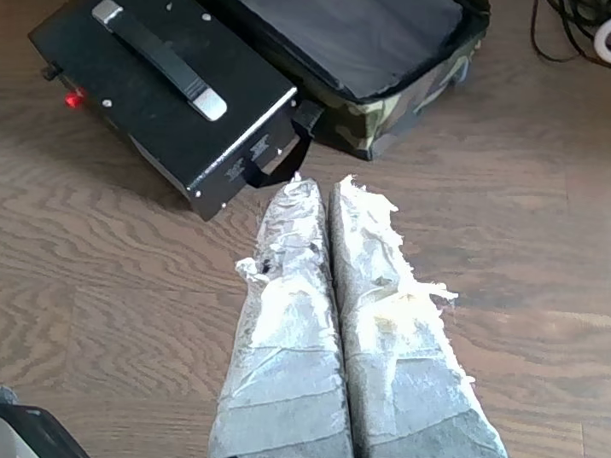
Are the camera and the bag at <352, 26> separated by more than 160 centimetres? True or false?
false
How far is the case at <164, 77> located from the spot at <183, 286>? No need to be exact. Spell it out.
twenty-five centimetres
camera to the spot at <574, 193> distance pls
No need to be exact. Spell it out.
seventy-four centimetres
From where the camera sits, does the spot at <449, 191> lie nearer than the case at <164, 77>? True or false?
false
